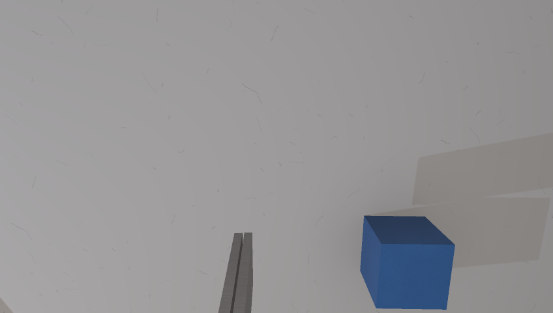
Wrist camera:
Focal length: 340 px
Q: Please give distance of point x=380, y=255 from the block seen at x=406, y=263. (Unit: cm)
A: about 1.3 cm
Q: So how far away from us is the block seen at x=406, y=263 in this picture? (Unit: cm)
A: about 16.1 cm
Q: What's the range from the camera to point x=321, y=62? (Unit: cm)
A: about 17.4 cm
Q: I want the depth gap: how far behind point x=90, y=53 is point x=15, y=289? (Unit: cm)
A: about 3.0 cm
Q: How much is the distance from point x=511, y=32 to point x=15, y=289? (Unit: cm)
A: about 30.7 cm
